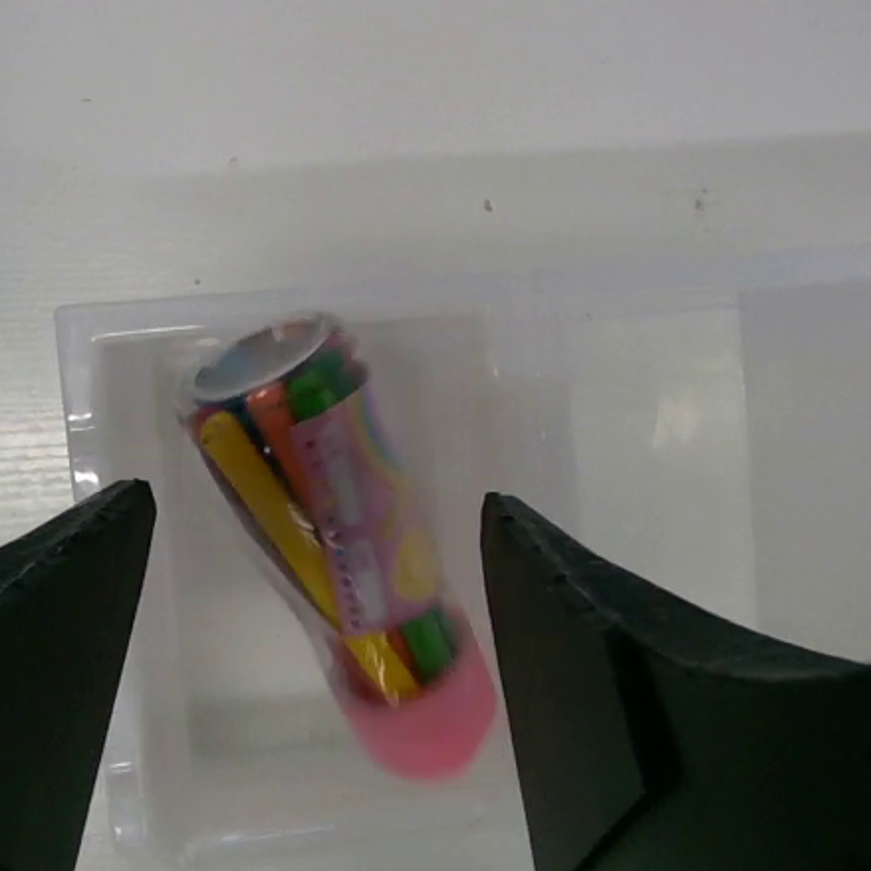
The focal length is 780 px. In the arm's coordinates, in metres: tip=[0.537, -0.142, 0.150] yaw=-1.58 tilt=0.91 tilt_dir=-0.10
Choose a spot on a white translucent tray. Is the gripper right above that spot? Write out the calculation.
White translucent tray: at (750, 427)
Going straight down, the gripper lands at: (292, 481)
Offset right in the image ~ 0.173 m
Offset up in the image ~ 0.019 m
Image right, in the arm's axes = (cos(yaw), sin(yaw)) = (cos(-1.58), sin(-1.58)) = (-0.009, -1.000)
Image up, in the arm's axes = (-sin(yaw), cos(yaw)) = (1.000, -0.009)
Move = offset right * image right + offset up * image up = 0.173 * (-0.009, -1.000) + 0.019 * (1.000, -0.009) = (0.017, -0.173) m
Target = tip + move = (0.537, -0.142) + (0.017, -0.173) = (0.554, -0.315) m
Length of the move = sqrt(0.017**2 + (-0.173)**2) = 0.174 m
Lined up (within 0.02 m)? 0.174 >= 0.02, so no
